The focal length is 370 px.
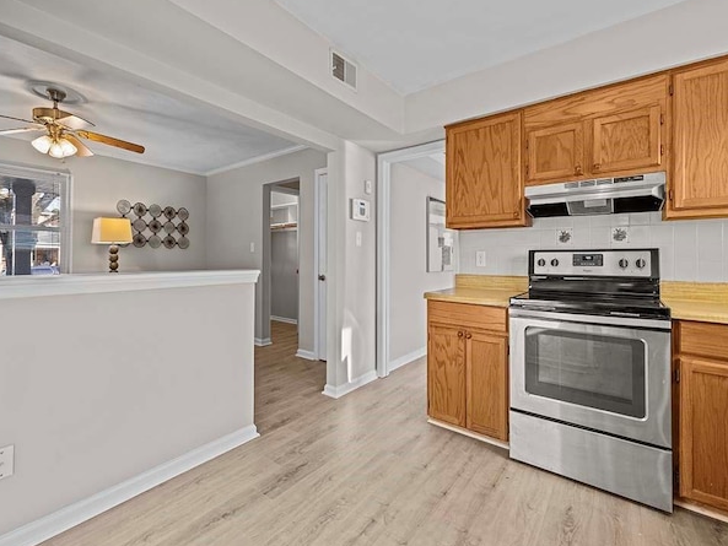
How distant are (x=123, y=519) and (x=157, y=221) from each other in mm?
4269

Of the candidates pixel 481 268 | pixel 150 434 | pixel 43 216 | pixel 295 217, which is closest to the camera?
pixel 150 434

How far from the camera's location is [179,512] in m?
1.71

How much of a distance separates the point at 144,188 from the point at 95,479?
4235 millimetres

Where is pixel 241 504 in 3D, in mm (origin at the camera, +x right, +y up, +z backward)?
(-580, -1097, -1765)

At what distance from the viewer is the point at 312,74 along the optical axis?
217cm

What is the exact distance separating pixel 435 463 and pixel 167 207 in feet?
15.8

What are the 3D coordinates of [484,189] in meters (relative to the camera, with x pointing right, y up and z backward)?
(0.84, 0.58, -2.59)

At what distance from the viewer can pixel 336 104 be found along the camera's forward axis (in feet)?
8.10

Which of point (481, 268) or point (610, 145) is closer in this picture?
point (610, 145)

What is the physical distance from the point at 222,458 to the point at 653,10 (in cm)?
340

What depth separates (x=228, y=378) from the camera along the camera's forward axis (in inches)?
90.7

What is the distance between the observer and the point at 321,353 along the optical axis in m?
4.29

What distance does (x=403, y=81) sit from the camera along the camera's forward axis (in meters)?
2.77

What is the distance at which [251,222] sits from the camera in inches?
197

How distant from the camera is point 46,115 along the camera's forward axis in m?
2.79

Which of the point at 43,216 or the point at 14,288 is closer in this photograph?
the point at 14,288

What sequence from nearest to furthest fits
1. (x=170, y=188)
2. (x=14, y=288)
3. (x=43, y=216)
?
(x=14, y=288)
(x=43, y=216)
(x=170, y=188)

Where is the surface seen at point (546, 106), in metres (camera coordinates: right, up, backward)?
(1.15, 1.05, -2.35)

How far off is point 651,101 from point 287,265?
5839mm

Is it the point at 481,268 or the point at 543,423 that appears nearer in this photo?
the point at 543,423

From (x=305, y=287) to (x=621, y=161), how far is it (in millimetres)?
3301

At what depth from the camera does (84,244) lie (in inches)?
178
